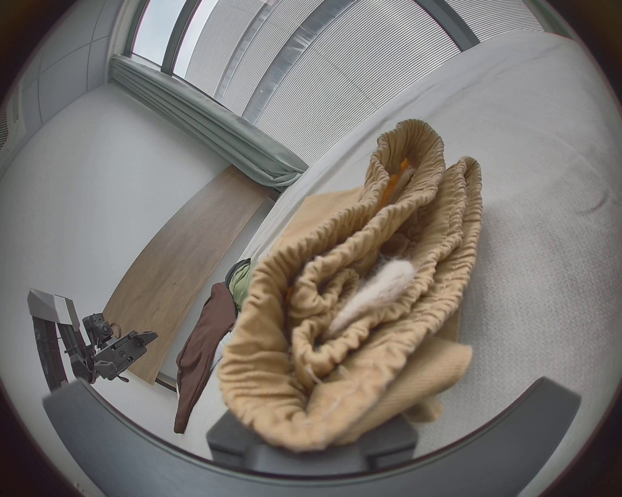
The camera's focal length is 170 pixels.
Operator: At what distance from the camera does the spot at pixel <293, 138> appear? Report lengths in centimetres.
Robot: Close to 103.2 centimetres.
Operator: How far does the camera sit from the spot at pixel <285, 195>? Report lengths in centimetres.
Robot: It's roughly 103.9 centimetres from the lens.
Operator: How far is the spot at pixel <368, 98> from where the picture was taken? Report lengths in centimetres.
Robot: 71.4 centimetres from the camera.
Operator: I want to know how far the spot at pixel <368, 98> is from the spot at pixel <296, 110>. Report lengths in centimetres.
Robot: Roughly 45.0 centimetres.
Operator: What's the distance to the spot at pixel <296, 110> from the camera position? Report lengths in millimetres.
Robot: Close to 878 millimetres.
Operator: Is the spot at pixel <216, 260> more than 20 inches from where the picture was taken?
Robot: yes
